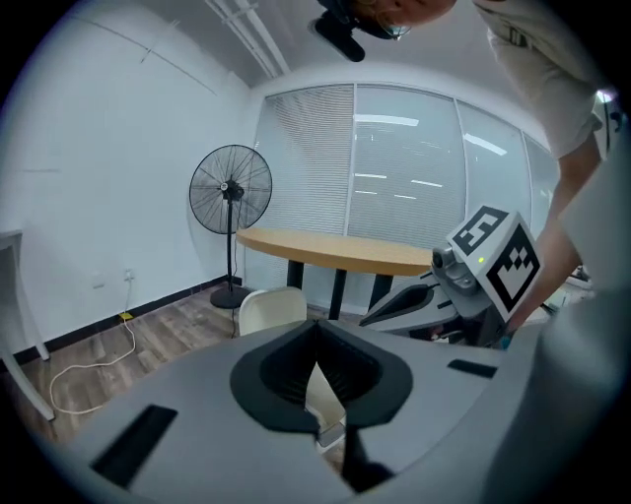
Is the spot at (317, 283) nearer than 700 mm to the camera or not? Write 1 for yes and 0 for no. 0
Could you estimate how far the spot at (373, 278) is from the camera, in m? 1.362
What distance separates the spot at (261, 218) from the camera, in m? 1.583
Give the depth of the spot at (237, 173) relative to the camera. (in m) 1.211
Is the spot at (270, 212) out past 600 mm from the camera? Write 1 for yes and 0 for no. 1
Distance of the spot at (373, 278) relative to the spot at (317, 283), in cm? 55.4
